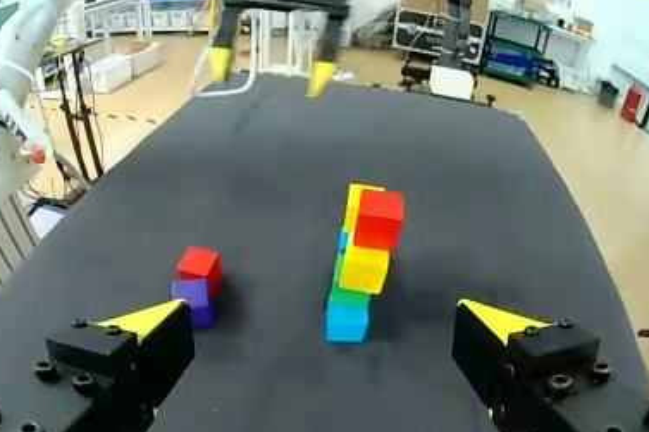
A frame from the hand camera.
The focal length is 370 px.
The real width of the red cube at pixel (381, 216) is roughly 3.1 cm.
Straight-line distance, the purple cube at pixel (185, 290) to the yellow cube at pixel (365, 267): 15.0 cm.
